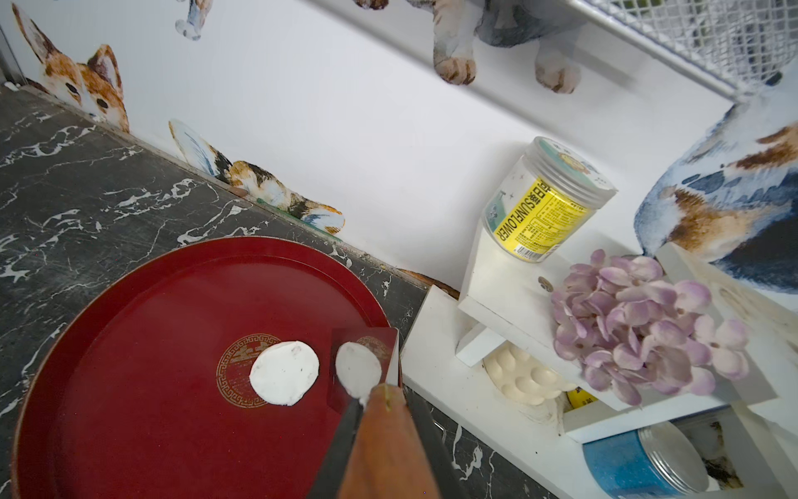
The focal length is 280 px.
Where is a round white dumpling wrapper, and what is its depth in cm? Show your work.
Location: (284, 373)
Edges: (262, 351), (306, 391)
Span in the image = sqrt((306 - 262)^2 + (391 - 351)^2) = 59 px
Physical span ≈ 6.0 cm
Distance from the camera = focal length * physical span / span in the image = 280 * 6.0 / 59 = 28.5 cm
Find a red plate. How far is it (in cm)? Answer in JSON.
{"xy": [145, 418], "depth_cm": 23.4}
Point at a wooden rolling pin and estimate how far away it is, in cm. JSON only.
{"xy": [389, 472], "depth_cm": 5.6}
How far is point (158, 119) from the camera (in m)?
0.426
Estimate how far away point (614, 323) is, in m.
0.186
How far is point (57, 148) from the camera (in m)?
0.364
